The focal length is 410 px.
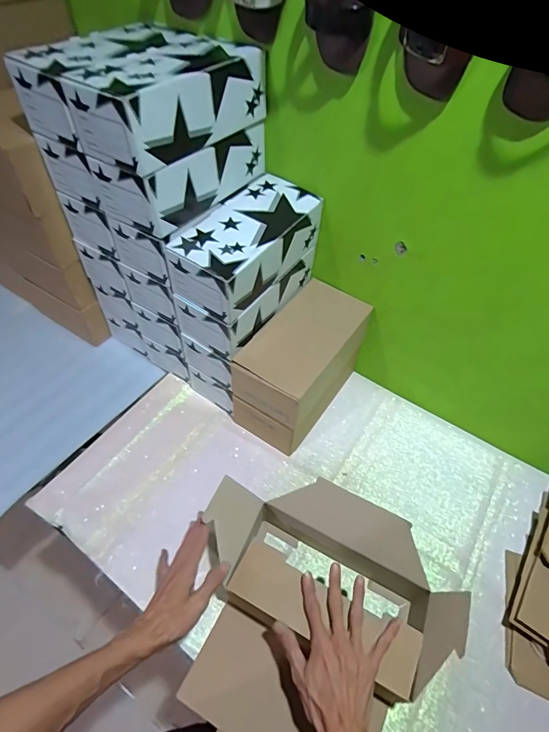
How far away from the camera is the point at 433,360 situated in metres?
0.85

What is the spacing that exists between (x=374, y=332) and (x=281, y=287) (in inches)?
9.53

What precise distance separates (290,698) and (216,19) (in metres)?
1.01

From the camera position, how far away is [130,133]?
499mm

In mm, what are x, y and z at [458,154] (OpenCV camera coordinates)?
(246, -283, 553)

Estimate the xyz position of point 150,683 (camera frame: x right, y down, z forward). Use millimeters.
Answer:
(-352, 898, 1167)

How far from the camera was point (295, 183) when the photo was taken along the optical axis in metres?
0.72

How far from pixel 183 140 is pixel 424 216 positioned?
0.38m

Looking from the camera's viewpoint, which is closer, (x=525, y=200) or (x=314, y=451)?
(x=525, y=200)

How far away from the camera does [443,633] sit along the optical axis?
0.53 metres

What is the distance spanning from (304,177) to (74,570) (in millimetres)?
1472

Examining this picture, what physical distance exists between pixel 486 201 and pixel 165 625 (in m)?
0.70

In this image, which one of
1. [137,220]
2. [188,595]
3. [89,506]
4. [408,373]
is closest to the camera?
[188,595]

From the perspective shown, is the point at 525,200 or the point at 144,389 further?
the point at 144,389

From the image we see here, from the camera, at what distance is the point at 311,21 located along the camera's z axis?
51.9cm

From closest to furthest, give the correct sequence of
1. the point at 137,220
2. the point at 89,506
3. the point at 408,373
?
the point at 137,220 → the point at 89,506 → the point at 408,373

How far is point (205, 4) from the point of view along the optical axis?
2.011 feet

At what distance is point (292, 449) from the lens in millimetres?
818

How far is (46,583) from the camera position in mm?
1407

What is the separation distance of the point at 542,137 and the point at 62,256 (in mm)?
771

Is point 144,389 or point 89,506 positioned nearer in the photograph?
point 89,506

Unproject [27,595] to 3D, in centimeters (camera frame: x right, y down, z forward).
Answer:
(-82.8, 76.9, 138.0)

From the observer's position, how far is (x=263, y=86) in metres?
0.64
